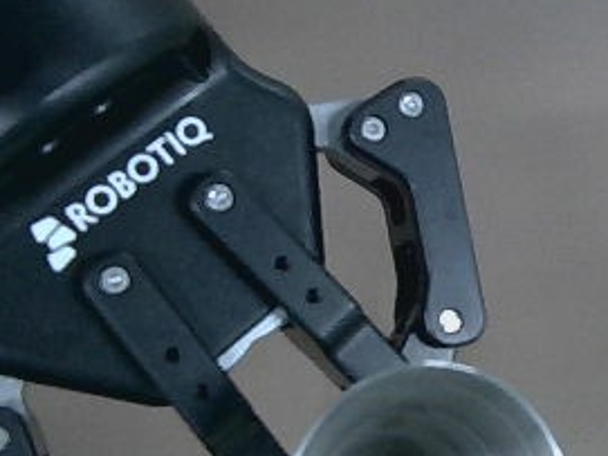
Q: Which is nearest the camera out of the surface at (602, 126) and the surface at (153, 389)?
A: The surface at (153, 389).
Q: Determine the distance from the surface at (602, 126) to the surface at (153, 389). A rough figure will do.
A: 13in.
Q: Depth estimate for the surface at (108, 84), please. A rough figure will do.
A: 7in.
